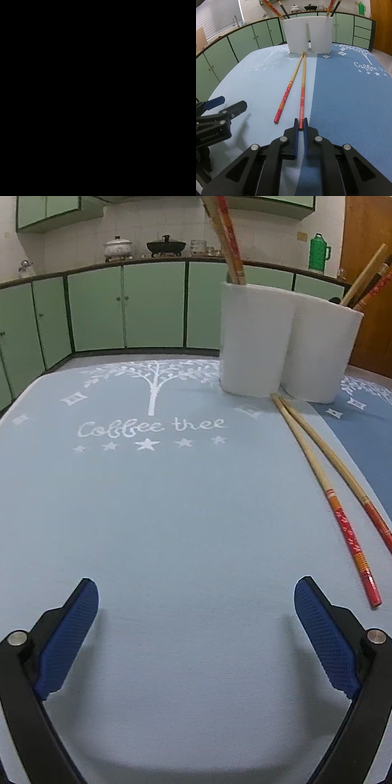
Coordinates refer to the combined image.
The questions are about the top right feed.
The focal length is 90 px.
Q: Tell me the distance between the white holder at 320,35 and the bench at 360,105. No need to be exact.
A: The bench at 360,105 lies at a distance from the white holder at 320,35 of about 21 cm.
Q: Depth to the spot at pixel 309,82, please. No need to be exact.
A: From the lens, the spot at pixel 309,82 is about 18 cm away.
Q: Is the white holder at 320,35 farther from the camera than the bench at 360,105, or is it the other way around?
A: Of the white holder at 320,35 and the bench at 360,105, the camera is farther from the white holder.
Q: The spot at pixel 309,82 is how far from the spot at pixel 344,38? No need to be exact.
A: The 3D distance between the spot at pixel 344,38 and the spot at pixel 309,82 comes to 196 cm.
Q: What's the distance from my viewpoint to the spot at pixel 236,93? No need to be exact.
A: Looking through the camera, the spot at pixel 236,93 is about 20 cm away.
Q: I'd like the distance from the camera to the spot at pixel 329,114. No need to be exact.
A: The camera is separated from the spot at pixel 329,114 by 13 cm.
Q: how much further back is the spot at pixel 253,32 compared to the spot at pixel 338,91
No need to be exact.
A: The extra depth of the spot at pixel 253,32 over the spot at pixel 338,91 is 105 cm.
